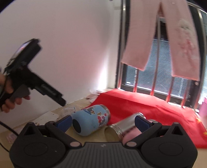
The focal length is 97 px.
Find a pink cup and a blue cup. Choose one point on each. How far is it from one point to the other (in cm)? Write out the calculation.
Pink cup: pixel (131, 135), depth: about 20.9 cm
Blue cup: pixel (90, 119), depth: about 25.8 cm
Offset in the image plane: about 10.4 cm
Depth offset = 25.8 - 20.9 = 4.9 cm
Distance = sqrt(offset in the image plane^2 + depth offset^2) = sqrt(10.4^2 + 4.9^2) = 11.5 cm
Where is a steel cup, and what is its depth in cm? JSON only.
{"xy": [124, 126], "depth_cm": 25.8}
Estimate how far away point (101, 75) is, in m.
0.742
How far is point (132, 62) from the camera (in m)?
0.556
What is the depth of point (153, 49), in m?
0.554
